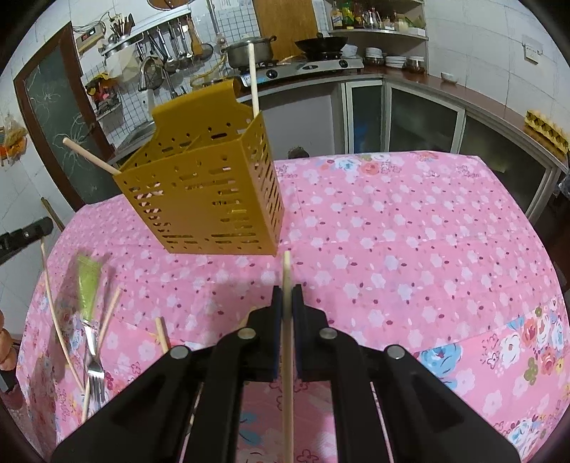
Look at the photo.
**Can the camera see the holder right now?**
Yes

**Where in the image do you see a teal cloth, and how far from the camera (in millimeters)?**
Not found

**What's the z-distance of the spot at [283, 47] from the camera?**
1059 millimeters

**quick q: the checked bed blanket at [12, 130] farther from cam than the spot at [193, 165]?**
Not visible

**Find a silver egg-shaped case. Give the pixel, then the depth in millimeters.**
Not in frame

